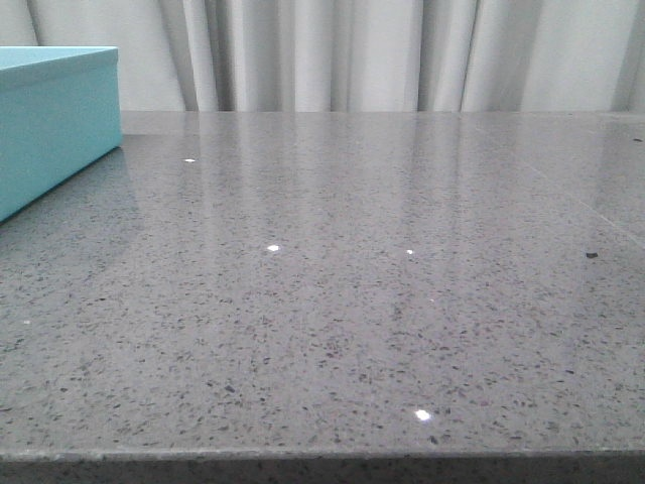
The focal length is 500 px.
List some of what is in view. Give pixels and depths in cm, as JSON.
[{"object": "grey pleated curtain", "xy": [177, 55], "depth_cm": 78.8}]
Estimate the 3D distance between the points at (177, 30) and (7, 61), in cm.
30.3
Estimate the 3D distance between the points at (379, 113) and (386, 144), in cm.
4.9
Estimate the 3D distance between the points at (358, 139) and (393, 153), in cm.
6.8
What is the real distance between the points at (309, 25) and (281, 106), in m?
0.17
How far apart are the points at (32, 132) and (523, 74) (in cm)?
70.4
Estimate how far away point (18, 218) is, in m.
0.36
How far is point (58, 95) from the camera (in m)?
0.41
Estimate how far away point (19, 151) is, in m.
0.36
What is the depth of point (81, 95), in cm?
44.5
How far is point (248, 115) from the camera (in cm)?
76.7
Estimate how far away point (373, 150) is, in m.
0.79
